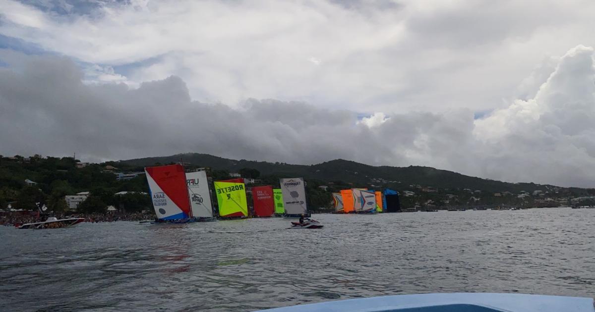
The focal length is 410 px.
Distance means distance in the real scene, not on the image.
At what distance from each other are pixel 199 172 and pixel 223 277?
51.2 metres

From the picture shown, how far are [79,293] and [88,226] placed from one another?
58.6 meters

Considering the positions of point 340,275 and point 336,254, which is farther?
point 336,254

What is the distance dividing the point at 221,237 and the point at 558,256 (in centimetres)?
2396

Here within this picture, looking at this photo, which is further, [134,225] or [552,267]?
[134,225]

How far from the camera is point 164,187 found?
194 feet

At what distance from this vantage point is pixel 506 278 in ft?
50.4

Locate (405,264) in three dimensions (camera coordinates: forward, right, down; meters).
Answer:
(18.78, 4.94, 4.98)

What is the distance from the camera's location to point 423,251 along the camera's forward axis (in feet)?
78.7

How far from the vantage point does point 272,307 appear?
10695mm

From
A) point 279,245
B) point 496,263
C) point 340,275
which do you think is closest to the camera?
point 340,275

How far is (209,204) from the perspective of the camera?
218ft

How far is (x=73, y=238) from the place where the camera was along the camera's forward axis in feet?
118

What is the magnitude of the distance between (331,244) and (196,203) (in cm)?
4278

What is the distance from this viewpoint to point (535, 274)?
1636cm

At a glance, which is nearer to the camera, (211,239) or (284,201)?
(211,239)

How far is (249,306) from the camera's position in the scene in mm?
10797

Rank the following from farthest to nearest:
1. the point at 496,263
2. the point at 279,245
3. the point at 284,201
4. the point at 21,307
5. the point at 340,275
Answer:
the point at 284,201 → the point at 279,245 → the point at 496,263 → the point at 340,275 → the point at 21,307

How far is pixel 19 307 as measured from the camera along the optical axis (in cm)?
1085

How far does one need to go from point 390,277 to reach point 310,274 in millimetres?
3043

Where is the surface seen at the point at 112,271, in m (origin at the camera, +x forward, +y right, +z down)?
(16.77, -7.57, 4.71)

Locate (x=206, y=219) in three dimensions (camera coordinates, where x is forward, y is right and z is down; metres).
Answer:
(66.94, -14.92, 10.31)

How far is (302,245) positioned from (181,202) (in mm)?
37787
